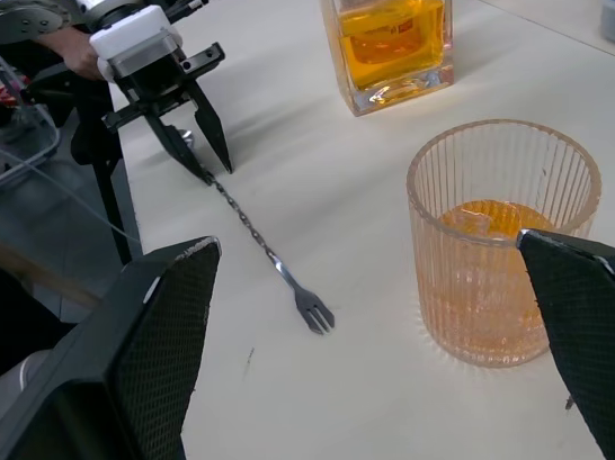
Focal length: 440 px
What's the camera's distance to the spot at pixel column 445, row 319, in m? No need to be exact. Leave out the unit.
0.19
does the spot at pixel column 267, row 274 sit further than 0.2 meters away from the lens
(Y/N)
Y.
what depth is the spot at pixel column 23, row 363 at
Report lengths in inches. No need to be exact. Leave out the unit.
15
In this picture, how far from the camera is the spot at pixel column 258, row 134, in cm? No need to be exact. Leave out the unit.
38
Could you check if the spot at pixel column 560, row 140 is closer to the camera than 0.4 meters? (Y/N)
Y.
